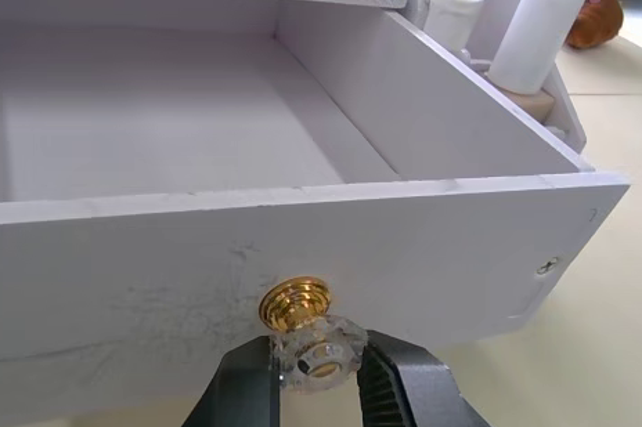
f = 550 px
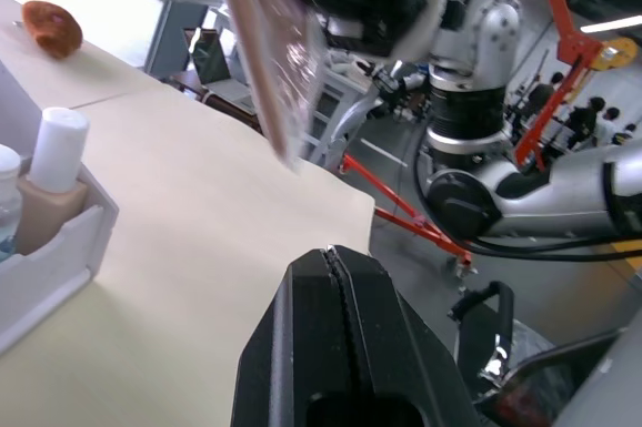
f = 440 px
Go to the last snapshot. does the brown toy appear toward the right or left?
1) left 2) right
1)

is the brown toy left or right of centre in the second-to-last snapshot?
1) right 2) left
1)

